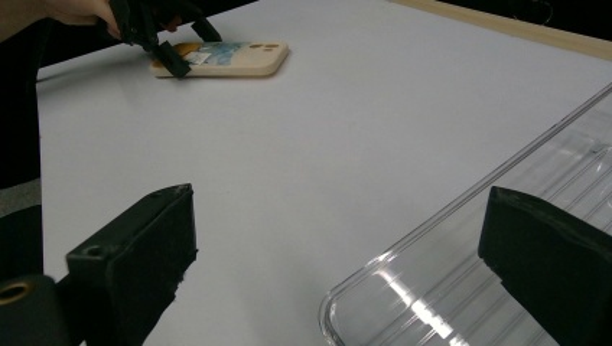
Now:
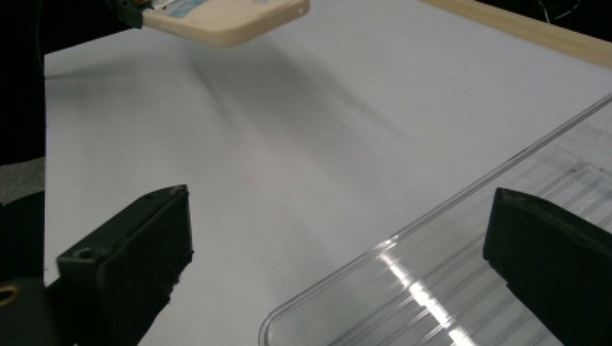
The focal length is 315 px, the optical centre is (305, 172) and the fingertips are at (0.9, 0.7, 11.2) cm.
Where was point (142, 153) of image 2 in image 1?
[141, 157]
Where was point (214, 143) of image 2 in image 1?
[218, 146]
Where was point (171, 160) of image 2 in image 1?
[172, 164]
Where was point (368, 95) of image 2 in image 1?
[370, 96]
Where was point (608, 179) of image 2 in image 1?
out of view
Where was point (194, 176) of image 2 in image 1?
[195, 179]
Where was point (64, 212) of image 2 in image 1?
[62, 219]
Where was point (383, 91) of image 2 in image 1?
[384, 91]
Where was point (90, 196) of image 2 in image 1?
[89, 202]
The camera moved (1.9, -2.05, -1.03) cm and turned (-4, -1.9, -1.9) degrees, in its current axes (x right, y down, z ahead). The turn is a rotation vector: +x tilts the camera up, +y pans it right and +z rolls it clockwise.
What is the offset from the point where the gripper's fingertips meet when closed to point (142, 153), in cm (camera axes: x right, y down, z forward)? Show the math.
Same point in image 1: (141, 157)
Lens distortion: small
Without the rotation = (141, 157) rotated by (4, 1.9, 1.9) degrees = (154, 130)
Parallax in y = 130 − 153 = -23 px
Pixels from centre = 130 − 172 = -42 px
Depth = (focal length × move down − pixels from centre × move ahead) ÷ parallax = (315 × (-2.05) − (-42) × (-1.03)) ÷ (-23) = (-645.75 − 43.26) ÷ (-23) = -689.01 ÷ (-23) = 30.0 cm
Right of the camera ≈ -15.7 cm
Down from the camera ≈ -1.8 cm
From the fingertips = (right, down, depth) − fingertips = (-15.7, -1.8, 30.0) − (0.9, 0.7, 11.2) = (-16.6, -2.5, 18.8) cm
If I closed now, would that point be between the fingertips? no
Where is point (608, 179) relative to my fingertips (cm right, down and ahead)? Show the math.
Same point in image 1: out of view, so can't triangulate
Estimated depth ≈ 21.0 cm
Right of the camera ≈ 20.4 cm
Down from the camera ≈ 0.5 cm
From the fingertips = (right, down, depth) − fingertips = (20.4, 0.5, 21.0) − (0.9, 0.7, 11.2) = (19.5, -0.2, 9.8) cm
If I closed now, would that point be between the fingertips? no
